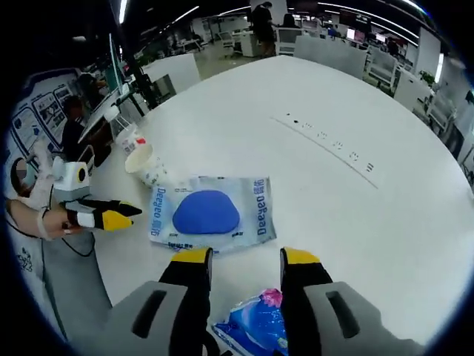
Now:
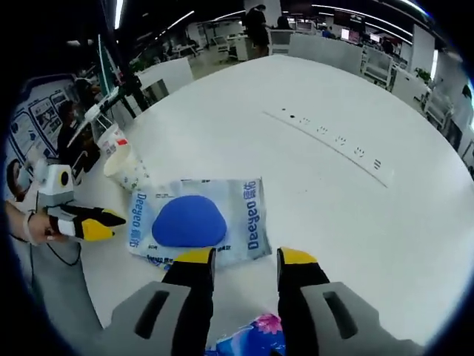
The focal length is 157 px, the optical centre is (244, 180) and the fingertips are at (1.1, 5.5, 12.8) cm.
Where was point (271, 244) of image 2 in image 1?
[276, 231]
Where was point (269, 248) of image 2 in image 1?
[274, 233]
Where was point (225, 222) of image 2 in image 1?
[238, 212]
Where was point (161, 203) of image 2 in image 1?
[181, 197]
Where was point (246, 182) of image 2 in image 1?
[256, 180]
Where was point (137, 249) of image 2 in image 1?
[158, 237]
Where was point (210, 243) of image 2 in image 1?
[226, 230]
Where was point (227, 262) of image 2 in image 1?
[239, 246]
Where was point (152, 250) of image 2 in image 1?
[173, 237]
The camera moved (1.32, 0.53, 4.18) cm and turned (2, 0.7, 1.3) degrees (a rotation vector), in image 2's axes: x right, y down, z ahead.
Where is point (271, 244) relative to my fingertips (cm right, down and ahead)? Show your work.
In image 1: (276, 231)
Lens distortion: small
Corrected for the turn = (276, 231) rotated by (-2, -0.7, -1.3) degrees = (276, 236)
Disparity in y = 236 - 244 = -8 px, too small to triangulate
Depth by eye ≈ 17.3 cm
Right of the camera ≈ 3.2 cm
Down from the camera ≈ 7.7 cm
Offset = (right, down, depth) - fingertips = (3.2, 7.7, 17.3) - (1.1, 5.5, 12.8) = (2.1, 2.2, 4.5) cm
Between the fingers? no
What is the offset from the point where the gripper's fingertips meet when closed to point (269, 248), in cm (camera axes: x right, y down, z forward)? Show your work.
In image 1: (274, 233)
Lens distortion: too large to triangulate
Depth by eye ≈ 14.5 cm
Right of the camera ≈ 2.5 cm
Down from the camera ≈ 6.8 cm
Offset = (right, down, depth) - fingertips = (2.5, 6.8, 14.5) - (1.1, 5.5, 12.8) = (1.4, 1.3, 1.7) cm
Between the fingers? no
